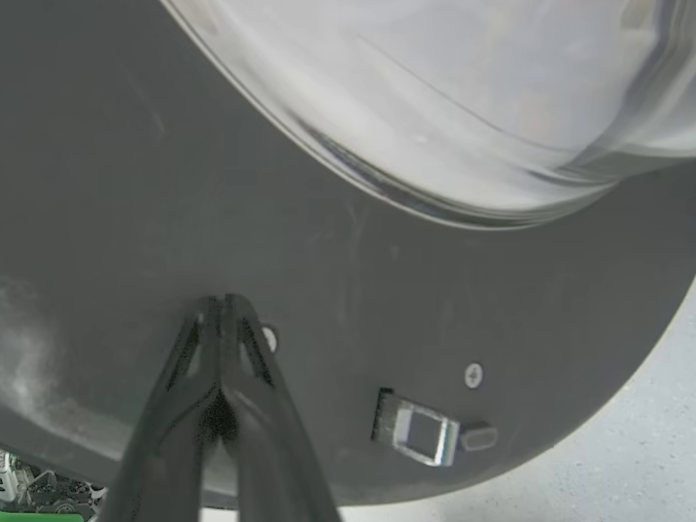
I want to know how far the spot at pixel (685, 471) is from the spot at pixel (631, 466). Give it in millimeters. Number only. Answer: 39
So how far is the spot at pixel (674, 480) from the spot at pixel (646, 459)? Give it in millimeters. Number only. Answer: 24
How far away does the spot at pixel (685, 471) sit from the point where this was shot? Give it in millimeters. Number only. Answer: 497
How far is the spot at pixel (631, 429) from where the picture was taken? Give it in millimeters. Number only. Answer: 529
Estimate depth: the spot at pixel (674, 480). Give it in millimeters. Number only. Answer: 499
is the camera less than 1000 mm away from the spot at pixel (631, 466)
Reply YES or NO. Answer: YES
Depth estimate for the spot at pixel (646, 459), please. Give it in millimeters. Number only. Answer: 515
